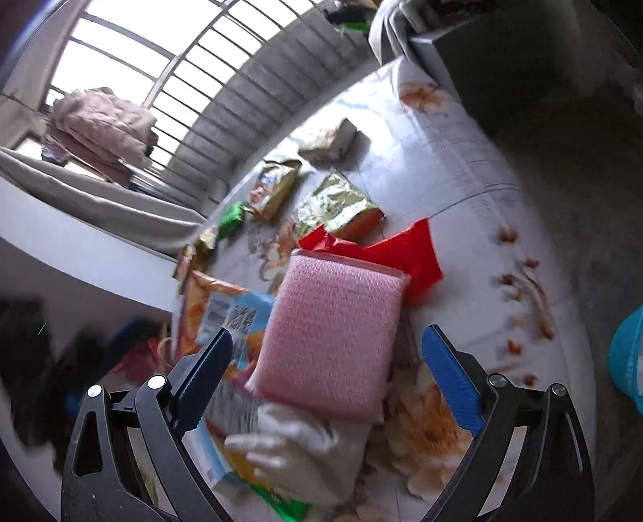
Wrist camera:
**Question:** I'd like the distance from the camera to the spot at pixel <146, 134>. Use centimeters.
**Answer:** roughly 113.0 cm

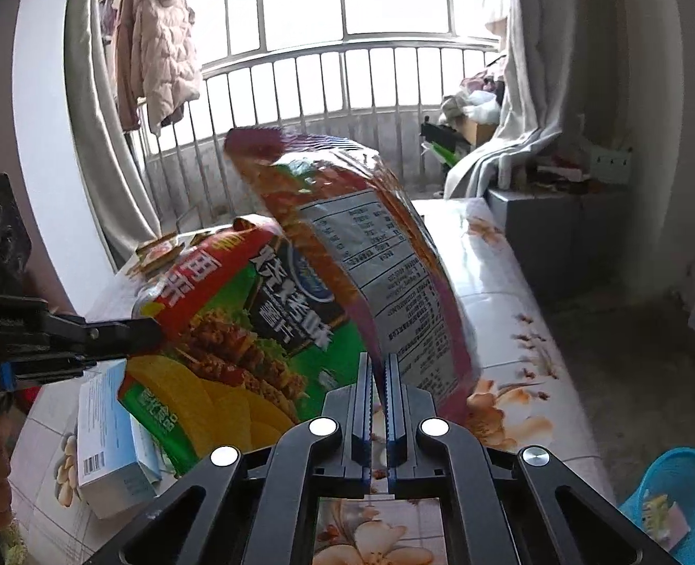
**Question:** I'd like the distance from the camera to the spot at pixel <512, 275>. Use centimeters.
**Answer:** roughly 36.2 cm

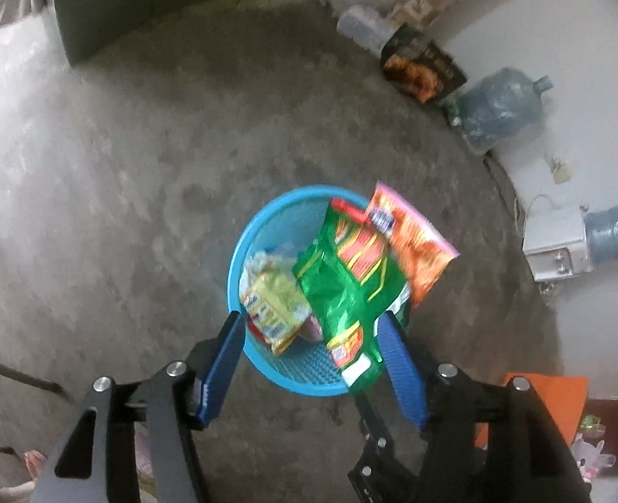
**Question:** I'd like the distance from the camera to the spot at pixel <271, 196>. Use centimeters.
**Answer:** roughly 53.1 cm

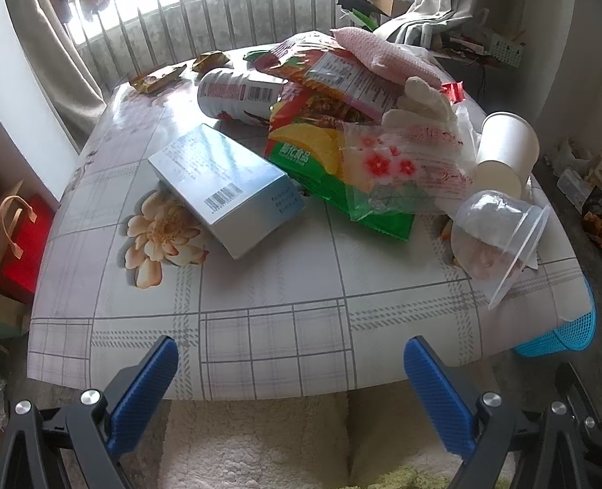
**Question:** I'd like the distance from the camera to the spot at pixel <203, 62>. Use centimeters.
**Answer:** roughly 42.2 cm

